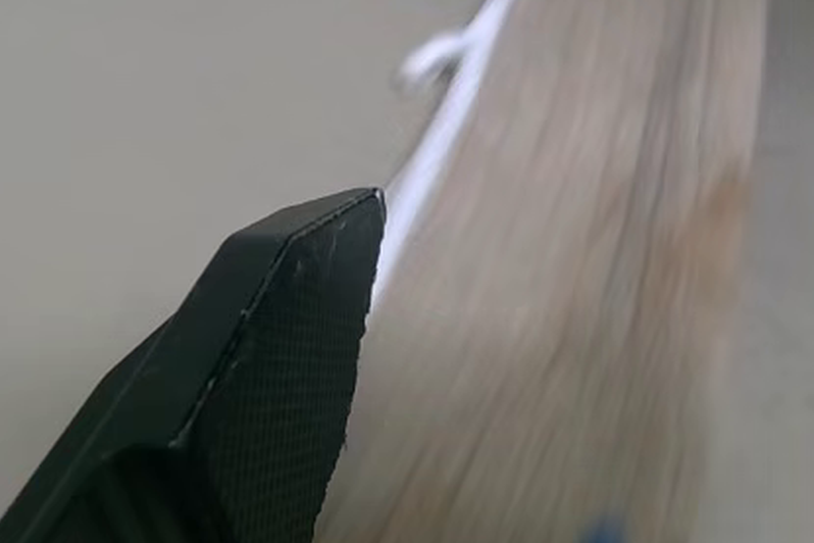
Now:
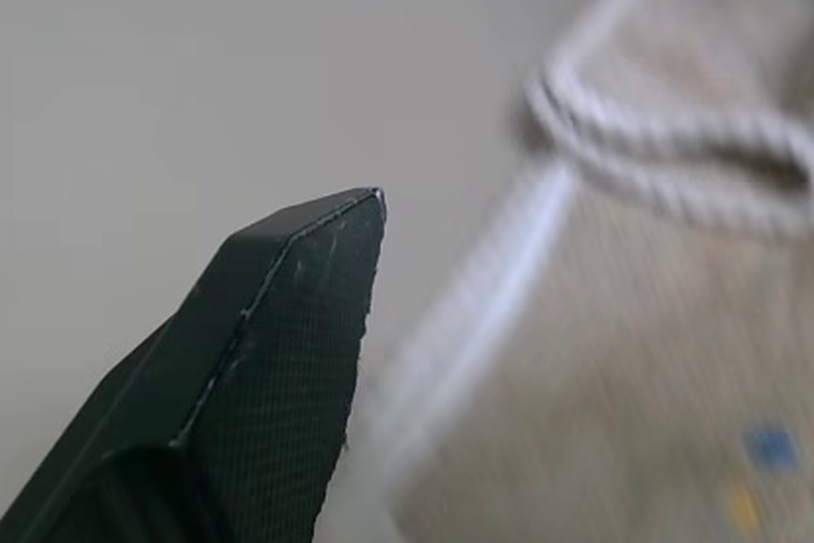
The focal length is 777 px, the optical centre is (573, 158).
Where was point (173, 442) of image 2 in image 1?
on the gripper
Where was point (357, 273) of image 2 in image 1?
on the gripper
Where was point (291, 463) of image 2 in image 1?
on the gripper
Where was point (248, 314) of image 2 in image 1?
on the gripper
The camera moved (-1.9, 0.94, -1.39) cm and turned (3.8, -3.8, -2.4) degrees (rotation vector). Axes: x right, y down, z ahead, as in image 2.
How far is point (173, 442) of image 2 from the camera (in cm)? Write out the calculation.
In image 1: it moves with the camera, so can't triangulate
Depth by eye: about 5.5 cm
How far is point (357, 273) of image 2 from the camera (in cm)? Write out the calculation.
In image 1: it moves with the camera, so can't triangulate
Depth by eye: about 9.2 cm
